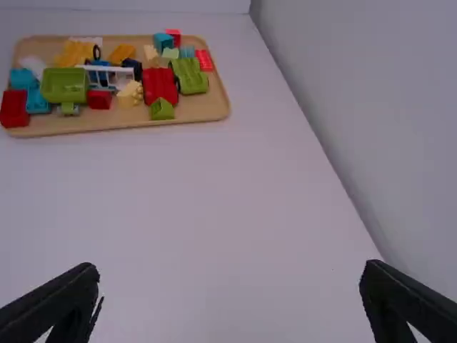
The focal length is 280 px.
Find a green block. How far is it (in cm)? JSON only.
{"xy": [161, 108], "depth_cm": 48.1}
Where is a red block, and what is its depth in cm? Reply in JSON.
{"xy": [13, 114], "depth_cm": 43.0}
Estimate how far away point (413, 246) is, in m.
0.397
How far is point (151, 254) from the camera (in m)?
0.368
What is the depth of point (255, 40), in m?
0.710
